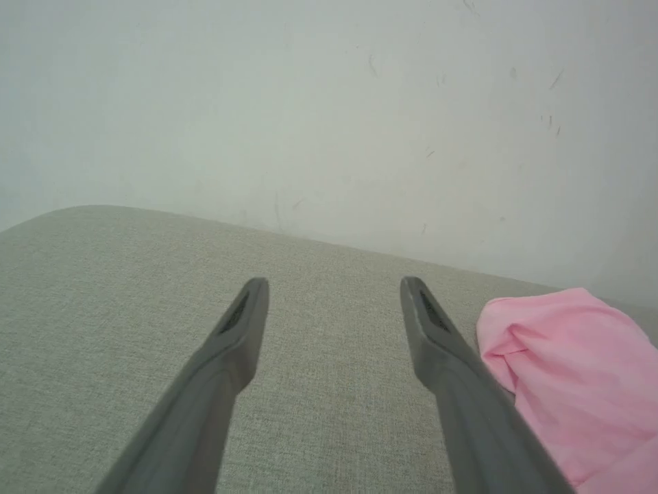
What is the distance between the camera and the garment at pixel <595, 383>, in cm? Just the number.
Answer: 21.8
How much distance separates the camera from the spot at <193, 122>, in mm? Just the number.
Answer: 564
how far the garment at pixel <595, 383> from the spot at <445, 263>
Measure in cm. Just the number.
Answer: 40.0
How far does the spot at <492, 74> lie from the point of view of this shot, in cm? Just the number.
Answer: 47.2
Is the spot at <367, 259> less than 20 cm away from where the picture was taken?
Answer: no
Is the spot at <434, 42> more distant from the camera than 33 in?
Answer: no
